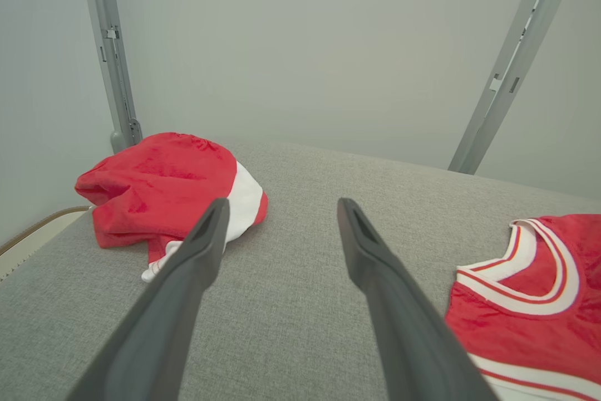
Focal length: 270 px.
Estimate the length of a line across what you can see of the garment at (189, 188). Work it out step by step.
True size ≈ 18.0 cm
Edge pixels: (96, 235), (240, 163)
Size in the image = √((240 - 96)² + (235 - 163)²) = 161 px
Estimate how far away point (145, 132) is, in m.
0.893
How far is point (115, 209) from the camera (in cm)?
23.9
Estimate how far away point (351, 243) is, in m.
0.089
